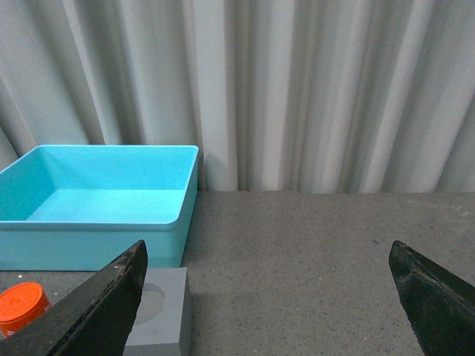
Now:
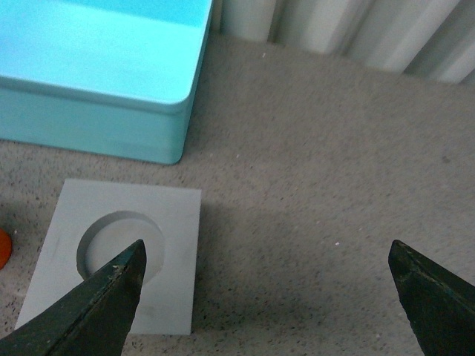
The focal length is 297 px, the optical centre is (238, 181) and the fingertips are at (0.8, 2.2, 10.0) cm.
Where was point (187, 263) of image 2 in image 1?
[178, 305]
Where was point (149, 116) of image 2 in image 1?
[156, 234]
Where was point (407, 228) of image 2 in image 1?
[351, 291]
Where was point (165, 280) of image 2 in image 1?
[164, 316]
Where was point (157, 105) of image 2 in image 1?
[159, 226]
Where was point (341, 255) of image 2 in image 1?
[300, 316]
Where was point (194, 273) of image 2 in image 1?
[181, 311]
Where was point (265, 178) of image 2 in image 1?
[239, 272]
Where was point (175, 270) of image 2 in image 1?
[170, 310]
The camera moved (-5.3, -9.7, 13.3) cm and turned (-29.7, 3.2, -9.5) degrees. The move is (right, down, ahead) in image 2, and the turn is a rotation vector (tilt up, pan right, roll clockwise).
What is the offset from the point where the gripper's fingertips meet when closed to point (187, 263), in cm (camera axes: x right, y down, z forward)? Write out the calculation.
Same point in image 1: (178, 305)
Lens distortion: small
Without the rotation = (178, 305) rotated by (29.7, -3.2, 9.5) degrees = (158, 133)
Parallax in y = 133 - 263 = -130 px
Pixels from centre = 133 - 181 = -48 px
Depth = (focal length × move down - pixels from centre × move ahead) / parallax = (297 × (-9.7) - (-48) × 13.3) / (-130) = (-2880.9 - (-638.4)) / (-130) = -2242.5 / (-130) = 17.2 cm
Right of the camera = (x - centre x) × depth / focal length = (187 - 238) × 17.2 / 297 = -3.0 cm
Down from the camera = (y - centre y) × depth / focal length = (263 - 181) × 17.2 / 297 = 4.7 cm
Offset = (right, down, depth) - fingertips = (-3.0, 4.7, 17.2) - (0.8, 2.2, 10.0) = (-3.8, 2.5, 7.2) cm
Between the fingers? no
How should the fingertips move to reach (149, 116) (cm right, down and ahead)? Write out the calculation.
Same point in image 1: (156, 234)
Lens distortion: small
Without the rotation = (156, 234) rotated by (29.7, -3.2, 9.5) degrees = (138, 58)
Parallax in y = 58 - 116 = -58 px
Pixels from centre = 58 - 181 = -123 px
Depth = (focal length × move down - pixels from centre × move ahead) / parallax = (297 × (-9.7) - (-123) × 13.3) / (-58) = (-2880.9 - (-1635.9)) / (-58) = -1245 / (-58) = 21.5 cm
Right of the camera = (x - centre x) × depth / focal length = (149 - 238) × 21.5 / 297 = -6.4 cm
Down from the camera = (y - centre y) × depth / focal length = (116 - 181) × 21.5 / 297 = -4.7 cm
Offset = (right, down, depth) - fingertips = (-6.4, -4.7, 21.5) - (0.8, 2.2, 10.0) = (-7.2, -6.9, 11.5) cm
Between the fingers? no
